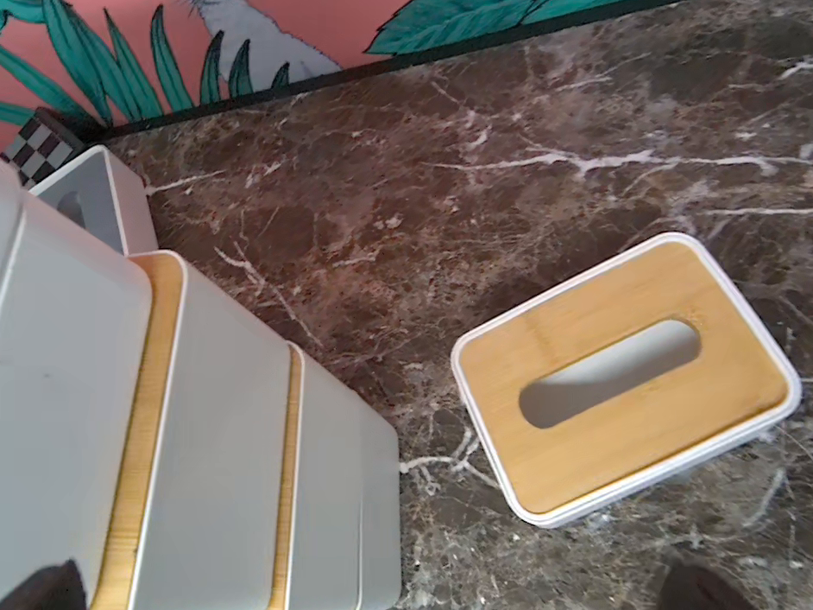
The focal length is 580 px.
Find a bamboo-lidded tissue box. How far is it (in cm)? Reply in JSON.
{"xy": [628, 375], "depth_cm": 37.3}
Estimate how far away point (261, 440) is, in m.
0.259
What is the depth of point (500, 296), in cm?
47.3
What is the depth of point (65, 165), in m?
0.633
